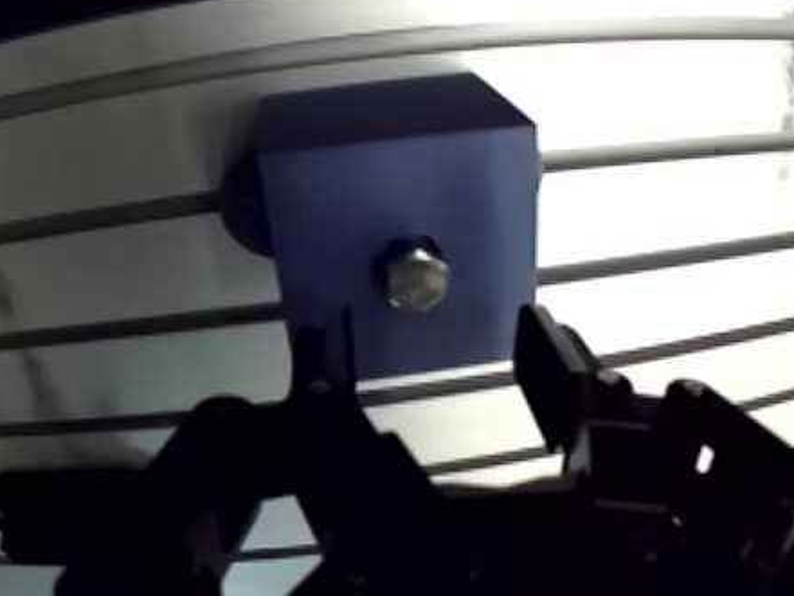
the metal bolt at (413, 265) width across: 1.8 cm
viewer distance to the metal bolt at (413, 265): 18.4 cm
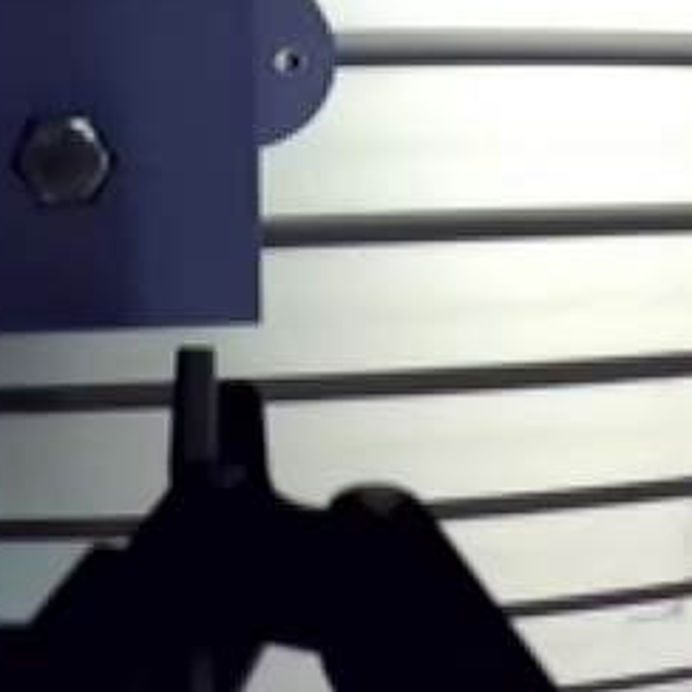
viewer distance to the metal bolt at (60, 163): 20.2 cm
